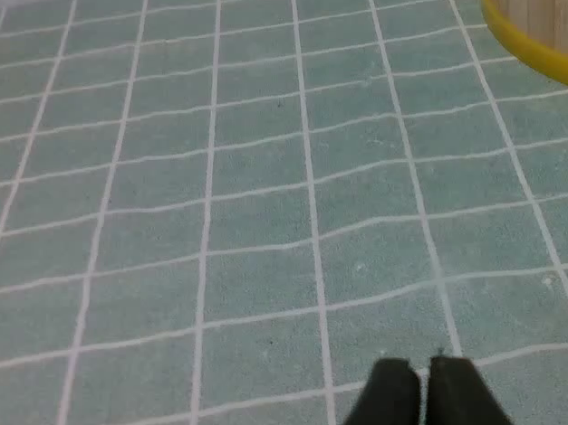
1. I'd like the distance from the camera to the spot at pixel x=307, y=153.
39.6 centimetres
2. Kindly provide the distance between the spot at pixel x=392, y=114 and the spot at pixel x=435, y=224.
8.7 centimetres
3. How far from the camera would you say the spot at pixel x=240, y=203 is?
37.5 centimetres
